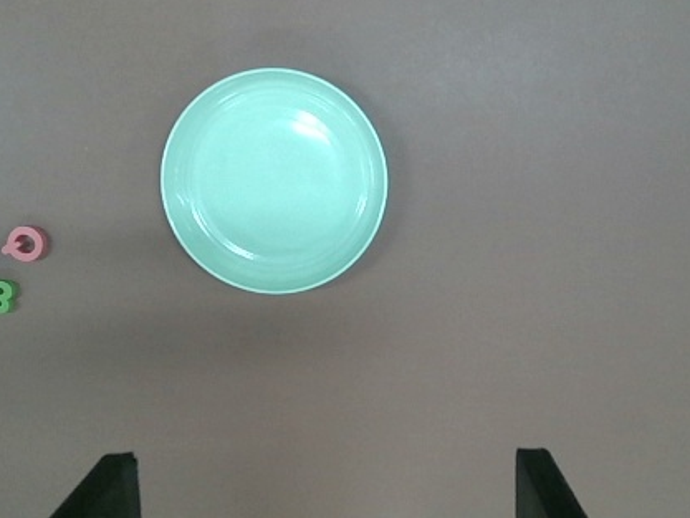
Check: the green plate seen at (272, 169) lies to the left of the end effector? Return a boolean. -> true
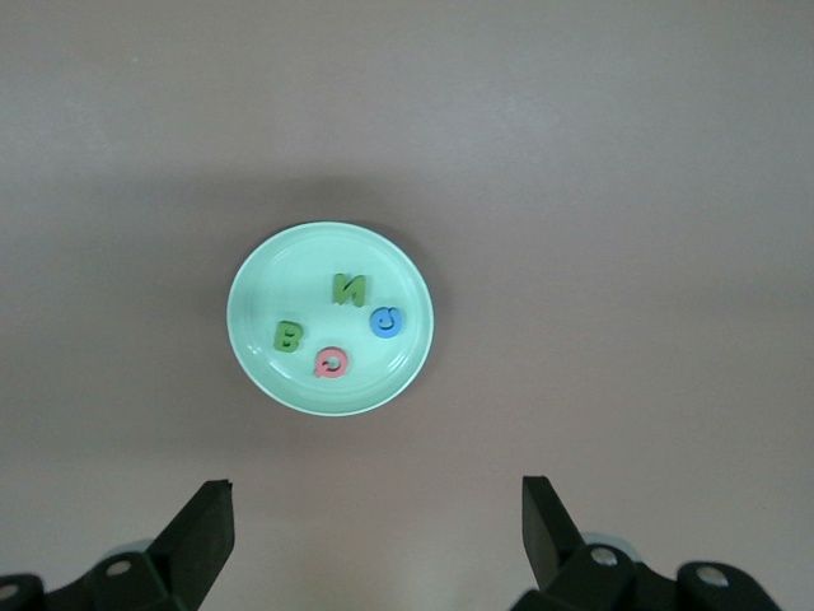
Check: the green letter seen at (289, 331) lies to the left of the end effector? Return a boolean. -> true
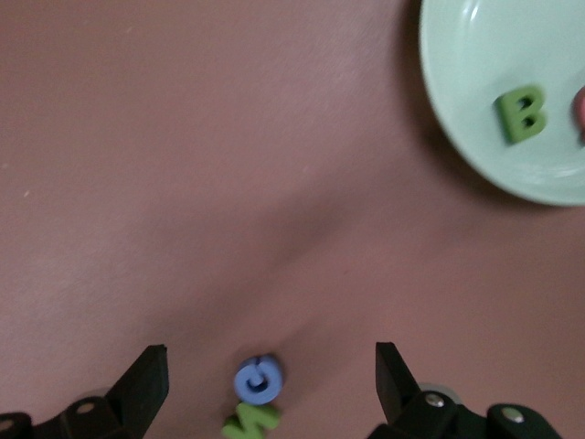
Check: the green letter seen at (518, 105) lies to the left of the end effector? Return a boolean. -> false
